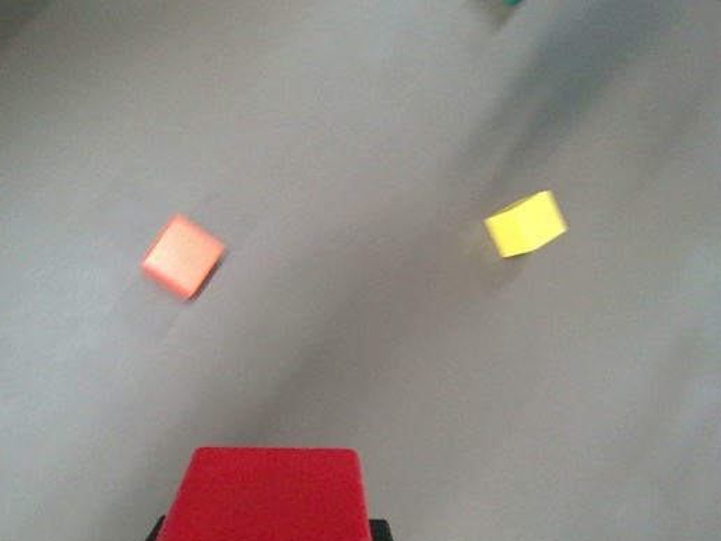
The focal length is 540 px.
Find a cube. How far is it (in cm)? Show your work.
Pixel: (523, 227)
Edge pixels: (493, 240), (558, 211)
Span in the image = √((558 - 493)² + (240 - 211)²) = 71 px
True span ≈ 7.5 cm
Distance = focal length · true span / span in the image = 540 · 7.5 / 71 = 57.0 cm
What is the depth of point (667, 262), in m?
0.691
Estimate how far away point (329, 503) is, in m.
0.140
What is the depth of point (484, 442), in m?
0.597
